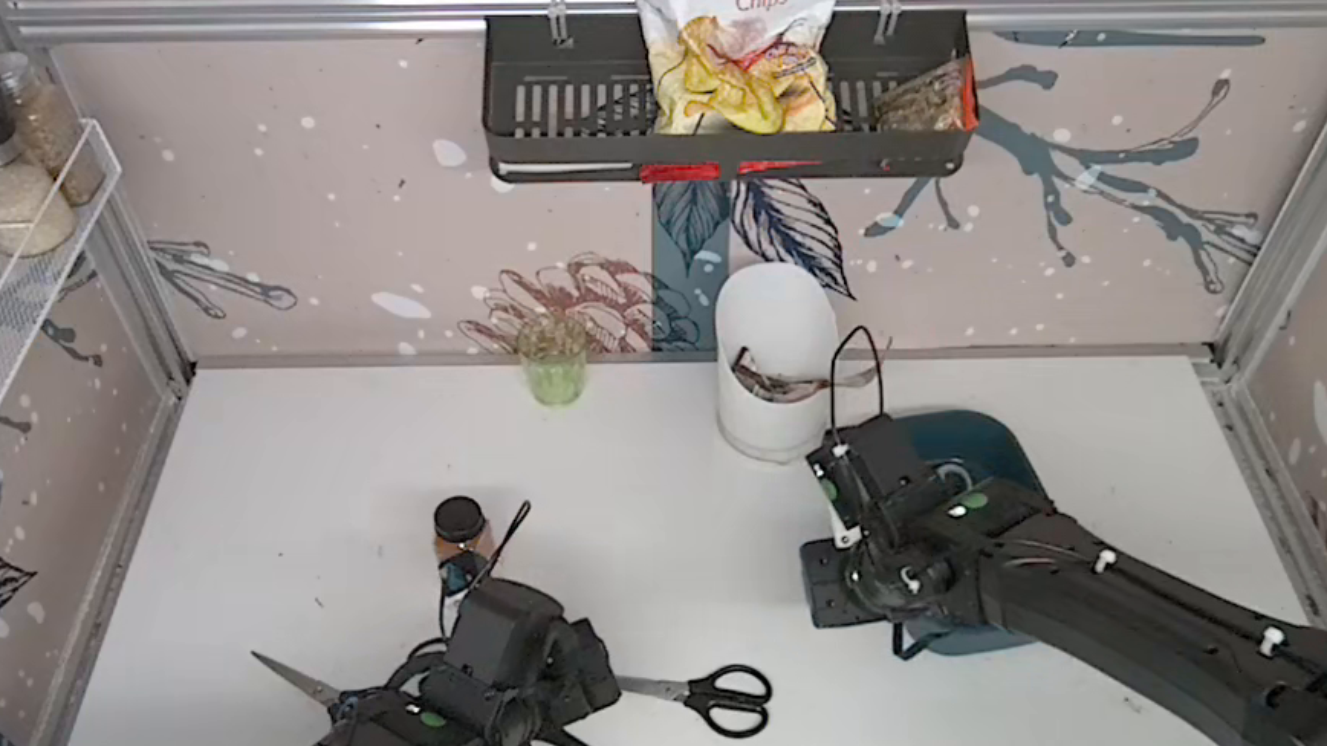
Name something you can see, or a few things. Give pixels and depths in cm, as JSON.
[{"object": "black scissors", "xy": [733, 696], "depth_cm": 96.5}, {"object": "black-lid spice jar on shelf", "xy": [19, 208], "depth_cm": 84.0}, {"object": "glass jar behind on shelf", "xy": [74, 164], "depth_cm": 88.0}, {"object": "green glass cup", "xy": [554, 382], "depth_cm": 114.7}]
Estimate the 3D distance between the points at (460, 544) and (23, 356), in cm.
36.8
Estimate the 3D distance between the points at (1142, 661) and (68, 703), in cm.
92.9
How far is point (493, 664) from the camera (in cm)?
69.2
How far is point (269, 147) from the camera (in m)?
1.083
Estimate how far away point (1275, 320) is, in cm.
119.8
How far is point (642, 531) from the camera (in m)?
1.074
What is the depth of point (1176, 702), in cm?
53.9
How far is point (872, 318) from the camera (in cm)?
123.4
